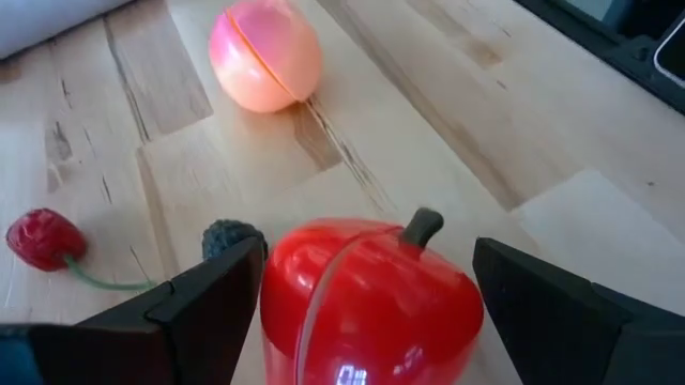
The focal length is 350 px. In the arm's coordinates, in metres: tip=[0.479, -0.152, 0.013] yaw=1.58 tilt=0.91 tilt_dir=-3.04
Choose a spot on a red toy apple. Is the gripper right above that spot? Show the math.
Red toy apple: at (364, 299)
Going straight down, the gripper lands at: (377, 255)
Gap right in the image: about -0.003 m
Gap up in the image: about -0.021 m
Image right, in the arm's axes = (cos(yaw), sin(yaw)) = (cos(1.58), sin(1.58)) = (-0.009, 1.000)
Image up, in the arm's axes = (-sin(yaw), cos(yaw)) = (-1.000, -0.009)
Move = gap right * image right + gap up * image up = -0.003 * (-0.009, 1.000) + (-0.021) * (-1.000, -0.009) = (0.021, -0.003) m
Goal = tip + move = (0.479, -0.152) + (0.021, -0.003) = (0.500, -0.155) m
Length of the move = sqrt(0.021^2 + (-0.003)^2) = 0.021 m
Lined up (within 0.02 m)? 0.021 >= 0.02, so no
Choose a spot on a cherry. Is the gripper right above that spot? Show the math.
Cherry: at (37, 237)
Going straight down, the gripper lands at: (377, 255)
Gap right in the image: about -0.132 m
Gap up in the image: about 0.015 m
Image right, in the arm's axes = (cos(yaw), sin(yaw)) = (cos(1.58), sin(1.58)) = (-0.009, 1.000)
Image up, in the arm's axes = (-sin(yaw), cos(yaw)) = (-1.000, -0.009)
Move = gap right * image right + gap up * image up = -0.132 * (-0.009, 1.000) + 0.015 * (-1.000, -0.009) = (-0.014, -0.132) m
Goal = tip + move = (0.479, -0.152) + (-0.014, -0.132) = (0.465, -0.284) m
Length of the move = sqrt((-0.014)^2 + (-0.132)^2) = 0.133 m
Lined up (within 0.02 m)? 0.133 >= 0.02, so no
